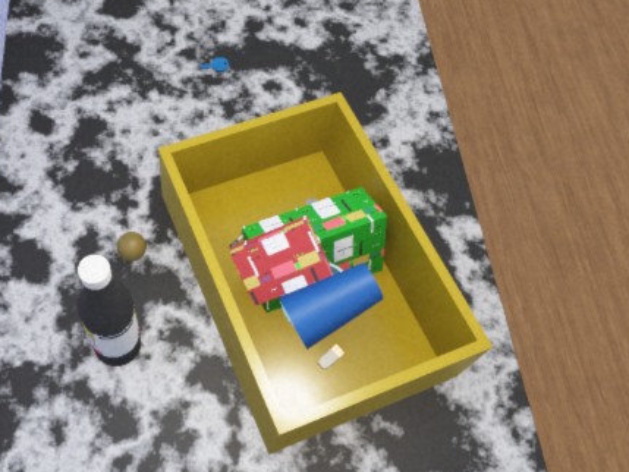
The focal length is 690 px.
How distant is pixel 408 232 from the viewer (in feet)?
2.84

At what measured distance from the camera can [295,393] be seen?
0.86 metres

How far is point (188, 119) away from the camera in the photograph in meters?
1.02

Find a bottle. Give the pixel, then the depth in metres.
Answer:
(107, 314), 0.702 metres

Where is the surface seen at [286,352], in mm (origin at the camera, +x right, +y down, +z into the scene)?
(-36, 148, 879)

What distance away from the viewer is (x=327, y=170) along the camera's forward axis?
1.01 metres

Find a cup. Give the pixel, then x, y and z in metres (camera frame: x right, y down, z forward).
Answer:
[332,302], at (0.018, 0.074, 0.769)

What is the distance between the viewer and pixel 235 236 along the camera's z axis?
94.2 cm

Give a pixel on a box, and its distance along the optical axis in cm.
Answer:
[280, 260], 78.0 cm

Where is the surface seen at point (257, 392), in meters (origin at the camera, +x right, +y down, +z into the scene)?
(-0.063, 0.172, 0.756)

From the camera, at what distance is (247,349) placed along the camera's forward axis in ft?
2.46

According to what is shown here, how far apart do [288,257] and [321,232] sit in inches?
3.07

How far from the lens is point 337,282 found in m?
0.78

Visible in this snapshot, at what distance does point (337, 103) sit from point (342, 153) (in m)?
0.07

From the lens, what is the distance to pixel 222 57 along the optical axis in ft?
3.55

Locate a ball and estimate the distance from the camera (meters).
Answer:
(131, 246), 0.873 meters

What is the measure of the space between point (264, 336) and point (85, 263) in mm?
301
